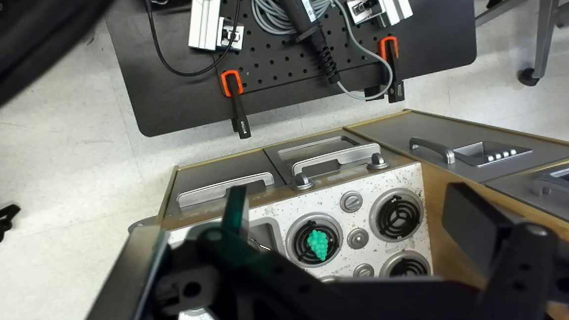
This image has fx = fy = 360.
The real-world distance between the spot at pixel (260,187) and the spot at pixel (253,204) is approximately 10.3 centimeters.
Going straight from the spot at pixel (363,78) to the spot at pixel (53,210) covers 115.6 centimeters.
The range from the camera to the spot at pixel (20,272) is 132.2 centimeters.
